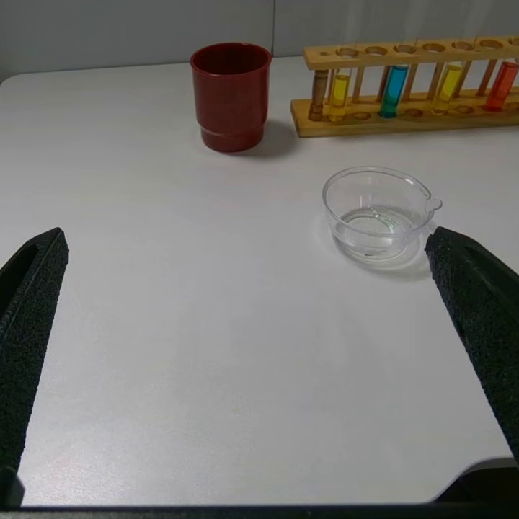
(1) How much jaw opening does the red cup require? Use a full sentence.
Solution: The width across the red cup works out to 7.3 centimeters.
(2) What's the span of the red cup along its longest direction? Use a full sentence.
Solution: Based on the photo, the length of the red cup is estimated at 11.5 centimeters.
